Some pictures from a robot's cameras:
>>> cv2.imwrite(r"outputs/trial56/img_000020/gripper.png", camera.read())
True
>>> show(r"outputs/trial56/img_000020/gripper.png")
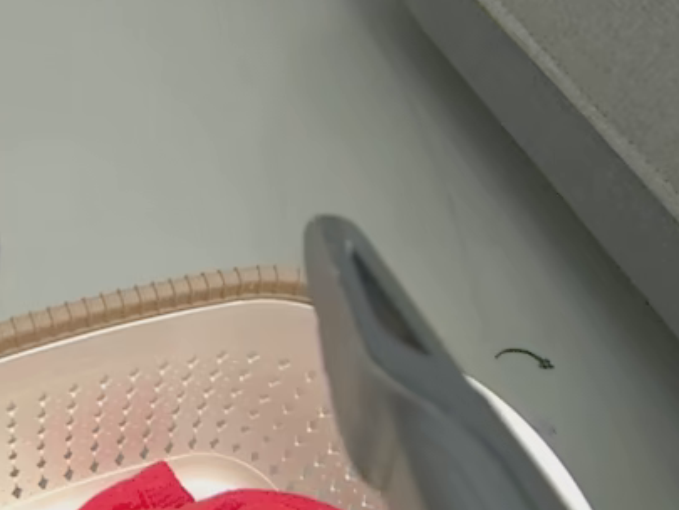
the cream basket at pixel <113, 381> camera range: 0.313 m
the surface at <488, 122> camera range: 0.607 m
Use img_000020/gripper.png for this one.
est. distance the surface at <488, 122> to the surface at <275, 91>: 0.155 m
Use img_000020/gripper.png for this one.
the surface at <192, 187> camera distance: 0.503 m
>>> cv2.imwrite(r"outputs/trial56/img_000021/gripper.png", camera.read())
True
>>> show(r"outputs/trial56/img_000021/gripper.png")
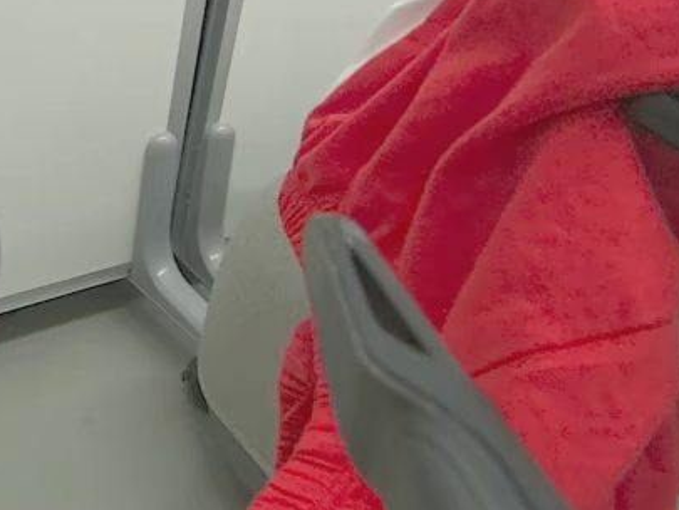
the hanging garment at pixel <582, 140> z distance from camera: 0.163 m
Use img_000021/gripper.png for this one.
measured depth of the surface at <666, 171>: 0.164 m
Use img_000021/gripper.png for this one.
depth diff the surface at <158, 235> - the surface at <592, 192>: 0.748 m
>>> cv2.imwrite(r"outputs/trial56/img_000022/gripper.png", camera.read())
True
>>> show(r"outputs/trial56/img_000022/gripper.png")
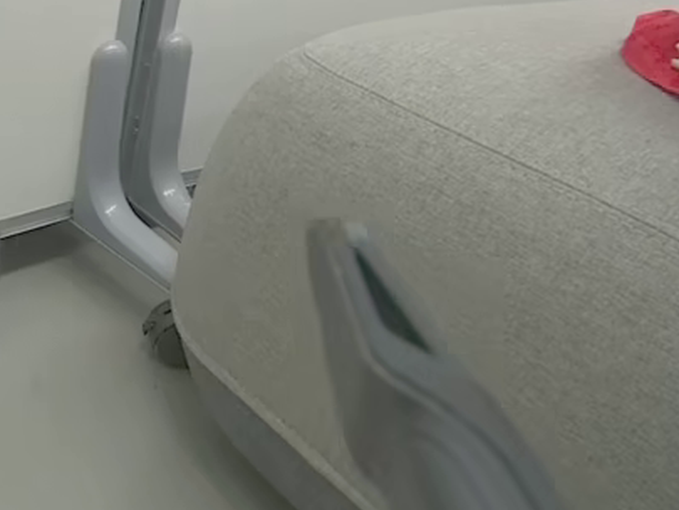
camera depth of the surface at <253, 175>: 0.504 m
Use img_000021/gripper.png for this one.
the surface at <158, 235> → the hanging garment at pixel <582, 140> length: 0.787 m
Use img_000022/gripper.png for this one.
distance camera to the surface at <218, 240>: 0.531 m
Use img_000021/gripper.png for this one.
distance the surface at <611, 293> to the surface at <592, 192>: 0.019 m
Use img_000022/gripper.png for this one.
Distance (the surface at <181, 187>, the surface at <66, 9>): 0.243 m
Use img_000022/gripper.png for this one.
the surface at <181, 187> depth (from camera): 0.828 m
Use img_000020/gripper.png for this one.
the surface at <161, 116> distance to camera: 0.523 m
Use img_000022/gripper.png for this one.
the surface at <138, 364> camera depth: 0.710 m
